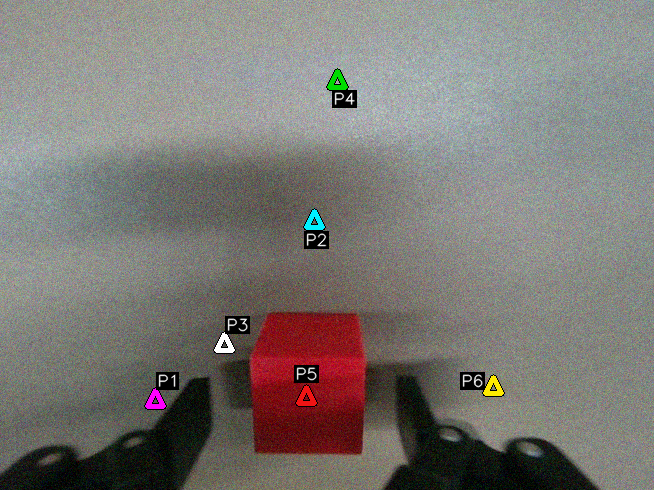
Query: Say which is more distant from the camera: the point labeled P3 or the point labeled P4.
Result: It's the point labeled P3.
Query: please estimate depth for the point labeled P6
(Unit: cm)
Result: 15.8 centimeters, roughly.
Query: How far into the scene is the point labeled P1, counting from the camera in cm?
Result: 16.0 centimeters from the camera.
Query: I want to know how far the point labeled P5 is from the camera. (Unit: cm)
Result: Somewhere near 12.6 centimeters.
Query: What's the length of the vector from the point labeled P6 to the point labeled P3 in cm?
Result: Best guess: 10.8 centimeters.
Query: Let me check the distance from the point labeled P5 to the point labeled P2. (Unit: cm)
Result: 5.9 centimeters
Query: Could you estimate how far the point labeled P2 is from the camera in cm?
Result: About 14.2 centimeters from the camera.
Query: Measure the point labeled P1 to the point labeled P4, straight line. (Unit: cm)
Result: It comes to 14.2 centimeters.
